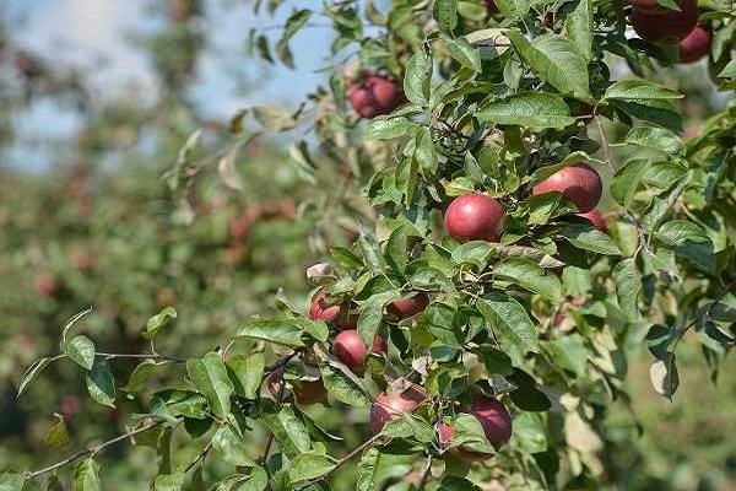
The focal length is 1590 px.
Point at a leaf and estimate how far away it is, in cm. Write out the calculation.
Location: (529, 111)
Opposite edges: (479, 112), (569, 112)
Apparent size = 569 - 479 = 90 px
True size: about 9.4 cm
Depth = focal length * true size / apparent size = 1590 * 9.4 / 90 = 166.1 cm
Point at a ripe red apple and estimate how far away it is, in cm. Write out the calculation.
Location: (490, 425)
Opposite edges: (449, 451), (507, 410)
Apparent size = sqrt((507 - 449)^2 + (451 - 410)^2) = 71 px
True size: about 7.5 cm
Depth = focal length * true size / apparent size = 1590 * 7.5 / 71 = 168.0 cm
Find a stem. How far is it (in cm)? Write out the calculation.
Location: (93, 449)
Opposite edges: (26, 479), (163, 421)
Apparent size = sqrt((163 - 26)^2 + (479 - 421)^2) = 149 px
True size: about 16.0 cm
Depth = focal length * true size / apparent size = 1590 * 16.0 / 149 = 170.7 cm
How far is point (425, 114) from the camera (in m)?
1.729
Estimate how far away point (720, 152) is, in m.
1.963
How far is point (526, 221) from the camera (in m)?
1.687
